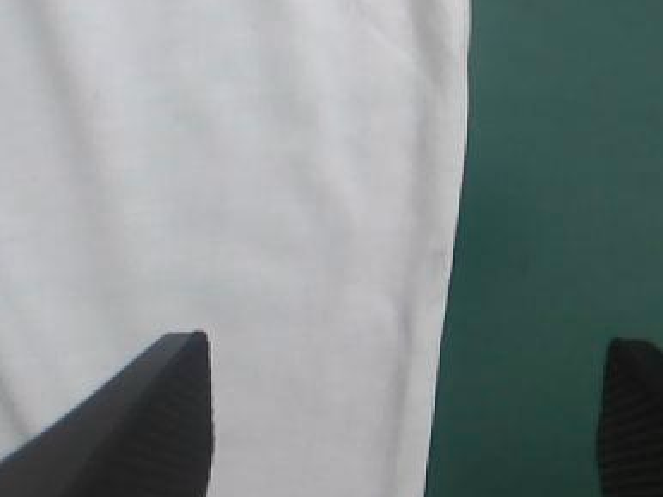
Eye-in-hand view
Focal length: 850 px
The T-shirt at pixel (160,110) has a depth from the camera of 271 mm.
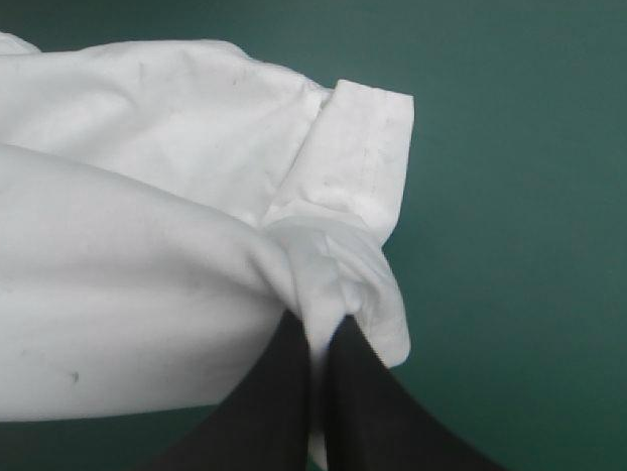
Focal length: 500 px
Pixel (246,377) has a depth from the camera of 88 mm.
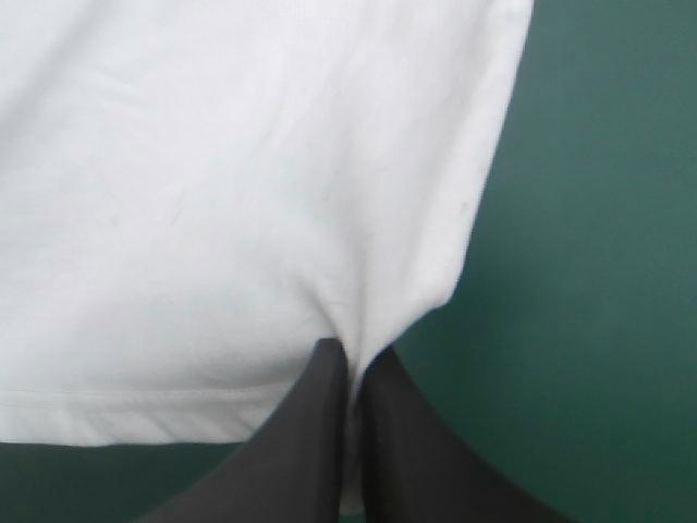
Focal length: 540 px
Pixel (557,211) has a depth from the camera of 210 mm.
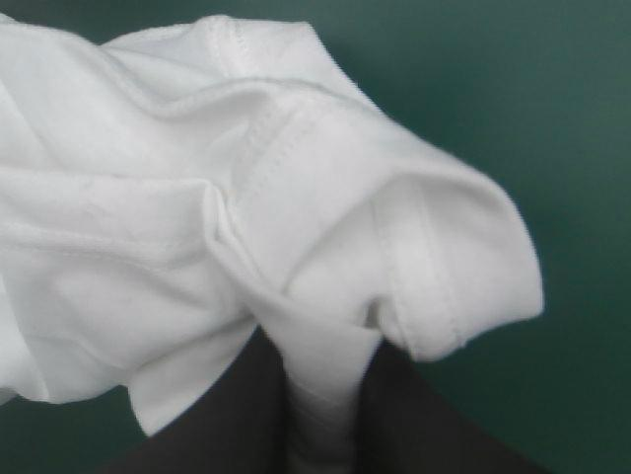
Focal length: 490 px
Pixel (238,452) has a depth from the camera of 63 mm.
